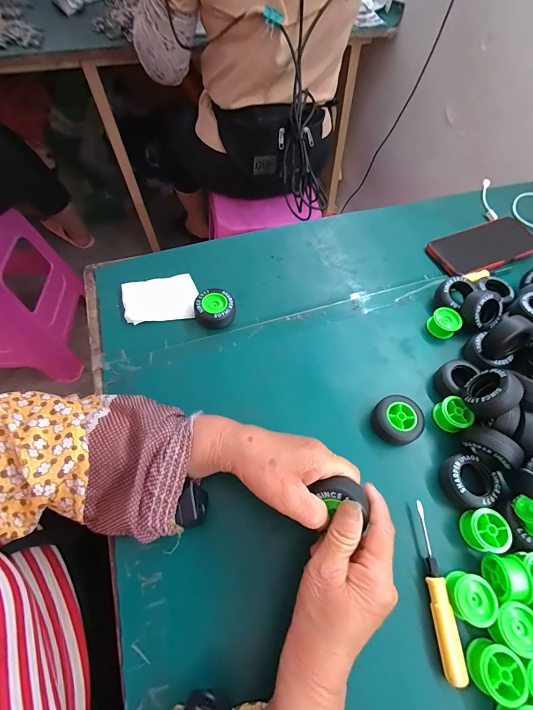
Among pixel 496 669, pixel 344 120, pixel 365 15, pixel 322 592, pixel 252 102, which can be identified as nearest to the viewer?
pixel 322 592

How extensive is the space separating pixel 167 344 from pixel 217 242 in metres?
0.171

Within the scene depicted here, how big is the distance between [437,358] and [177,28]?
2.271 feet

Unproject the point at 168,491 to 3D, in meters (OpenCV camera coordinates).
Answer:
(-0.078, 0.108, 0.254)

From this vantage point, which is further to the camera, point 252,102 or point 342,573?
point 252,102

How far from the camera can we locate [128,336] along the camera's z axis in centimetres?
38.2

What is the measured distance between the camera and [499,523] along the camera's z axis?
0.285 meters

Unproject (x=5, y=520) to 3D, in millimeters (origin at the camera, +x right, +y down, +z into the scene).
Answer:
(-193, 122, 236)

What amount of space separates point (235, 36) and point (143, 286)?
46.9 centimetres

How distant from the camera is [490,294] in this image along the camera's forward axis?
38.6 cm

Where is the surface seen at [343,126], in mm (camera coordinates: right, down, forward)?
(293, -871, 1222)

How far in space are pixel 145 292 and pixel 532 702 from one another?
50.7 cm

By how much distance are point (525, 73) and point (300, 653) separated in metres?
1.282

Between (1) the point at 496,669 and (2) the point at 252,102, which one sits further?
(2) the point at 252,102

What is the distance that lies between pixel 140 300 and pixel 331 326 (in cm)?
24.2

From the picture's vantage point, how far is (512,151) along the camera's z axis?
961 millimetres

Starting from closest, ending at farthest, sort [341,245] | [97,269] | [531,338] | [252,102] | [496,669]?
[496,669] < [531,338] < [97,269] < [341,245] < [252,102]

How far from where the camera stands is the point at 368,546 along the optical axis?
23.2 cm

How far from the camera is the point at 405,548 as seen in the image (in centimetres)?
29.8

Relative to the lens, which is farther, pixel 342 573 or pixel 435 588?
pixel 435 588

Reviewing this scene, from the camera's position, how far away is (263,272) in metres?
0.444

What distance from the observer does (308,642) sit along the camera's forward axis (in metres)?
0.207

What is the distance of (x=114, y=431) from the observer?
26.5 centimetres
